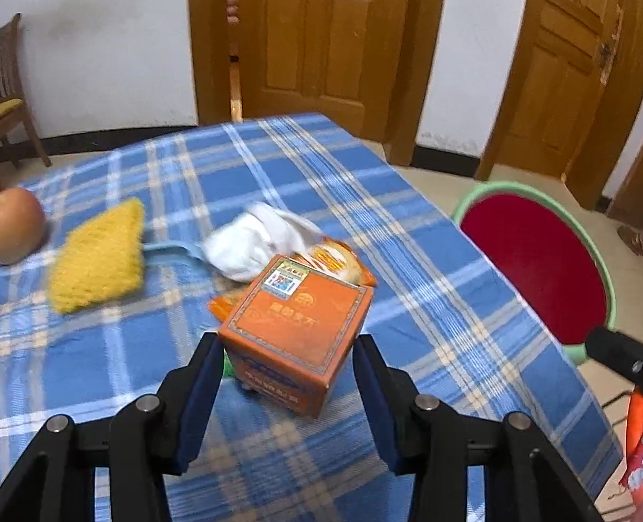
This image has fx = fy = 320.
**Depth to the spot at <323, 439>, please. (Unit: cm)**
~15 centimeters

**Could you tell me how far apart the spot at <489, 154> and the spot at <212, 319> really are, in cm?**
~155 centimeters

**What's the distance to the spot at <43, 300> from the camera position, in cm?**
~18 centimeters

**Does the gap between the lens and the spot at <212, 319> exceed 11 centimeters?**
yes

